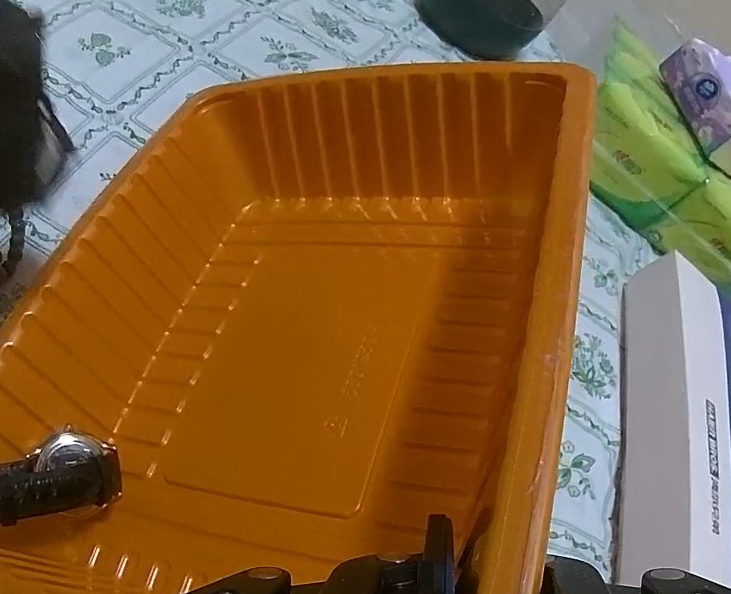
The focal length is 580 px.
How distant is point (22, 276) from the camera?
0.242m

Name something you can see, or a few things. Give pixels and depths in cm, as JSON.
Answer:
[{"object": "green-flowered white tablecloth", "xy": [163, 2], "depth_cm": 37.7}]

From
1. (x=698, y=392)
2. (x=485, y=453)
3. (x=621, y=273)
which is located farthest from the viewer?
(x=621, y=273)

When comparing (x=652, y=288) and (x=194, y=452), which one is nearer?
(x=194, y=452)

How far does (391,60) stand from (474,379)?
33.3 cm

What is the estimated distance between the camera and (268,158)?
293mm

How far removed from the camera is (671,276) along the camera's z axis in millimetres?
399

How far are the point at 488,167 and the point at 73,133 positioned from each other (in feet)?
0.729

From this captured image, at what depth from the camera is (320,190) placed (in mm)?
295

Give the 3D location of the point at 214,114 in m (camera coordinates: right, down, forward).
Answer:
(-0.079, -0.094, 0.286)

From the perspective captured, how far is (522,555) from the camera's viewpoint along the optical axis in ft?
0.310

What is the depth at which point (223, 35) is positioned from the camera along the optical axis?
1.253 feet

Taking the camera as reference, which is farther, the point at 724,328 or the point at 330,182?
the point at 724,328

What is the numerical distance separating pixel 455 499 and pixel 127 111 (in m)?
0.280

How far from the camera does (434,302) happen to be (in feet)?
0.772

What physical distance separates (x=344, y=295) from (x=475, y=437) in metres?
0.089

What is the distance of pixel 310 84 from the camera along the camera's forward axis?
26.7 cm

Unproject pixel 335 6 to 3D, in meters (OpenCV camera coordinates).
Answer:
(-0.034, -0.252, 0.469)
